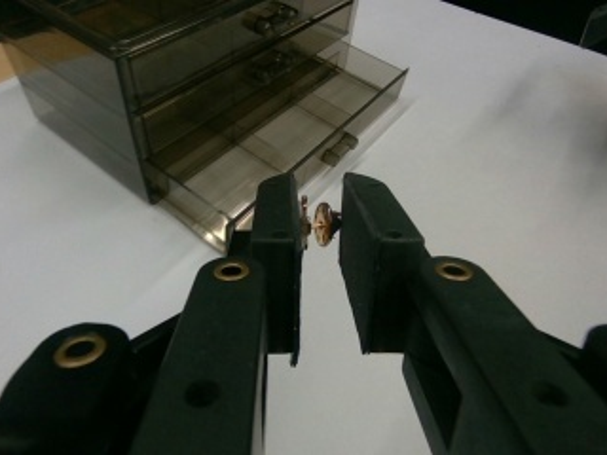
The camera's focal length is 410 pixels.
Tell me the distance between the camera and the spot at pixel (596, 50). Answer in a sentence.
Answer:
The distance from the camera to the spot at pixel (596, 50) is 49.8 cm.
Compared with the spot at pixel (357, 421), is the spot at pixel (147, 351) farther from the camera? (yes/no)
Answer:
no
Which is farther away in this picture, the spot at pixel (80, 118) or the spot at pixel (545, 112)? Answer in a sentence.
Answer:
Between the spot at pixel (80, 118) and the spot at pixel (545, 112), the object deeper in the scene is the spot at pixel (545, 112).
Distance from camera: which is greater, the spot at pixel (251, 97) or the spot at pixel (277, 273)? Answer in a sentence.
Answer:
Of the spot at pixel (251, 97) and the spot at pixel (277, 273), the one with the larger depth is the spot at pixel (251, 97).
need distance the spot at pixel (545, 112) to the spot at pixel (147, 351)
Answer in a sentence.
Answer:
The 3D distance between the spot at pixel (545, 112) and the spot at pixel (147, 351) comes to 42.2 cm.
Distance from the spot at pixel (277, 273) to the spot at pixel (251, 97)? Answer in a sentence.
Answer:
The distance separating the spot at pixel (251, 97) and the spot at pixel (277, 273) is roughly 24.2 cm.
